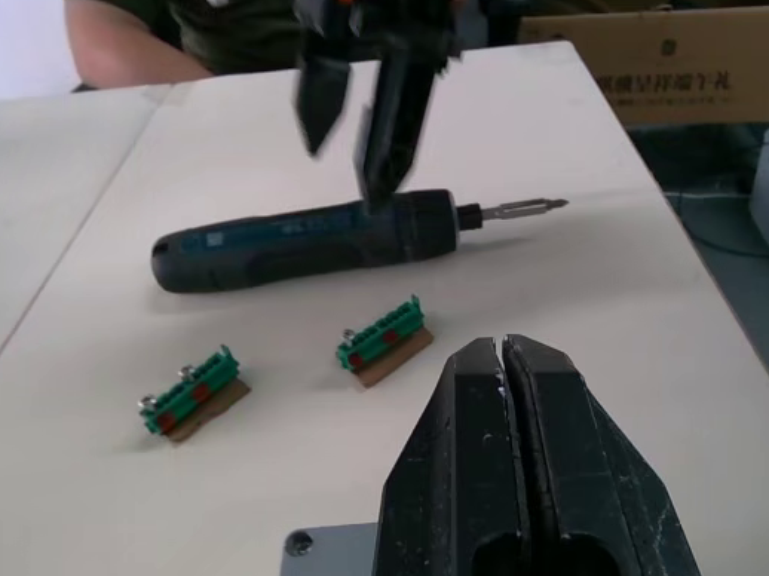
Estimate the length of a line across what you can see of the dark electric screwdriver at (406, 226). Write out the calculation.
Physical span ≈ 24.3 cm
Endpoints: (153, 267), (565, 202)
Span in pixels = √((565 − 153)² + (267 − 202)²) = 417 px
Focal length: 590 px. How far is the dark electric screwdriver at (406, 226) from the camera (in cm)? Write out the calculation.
Depth = focal length × physical span / span in pixels = 590 × 24.3 / 417 = 34.4 cm
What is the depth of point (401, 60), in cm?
24.4
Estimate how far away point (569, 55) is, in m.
0.54
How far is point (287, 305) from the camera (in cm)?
33.3
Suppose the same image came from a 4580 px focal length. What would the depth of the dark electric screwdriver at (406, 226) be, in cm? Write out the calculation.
Depth = focal length × physical span / span in pixels = 4580 × 24.3 / 417 = 266.9 cm
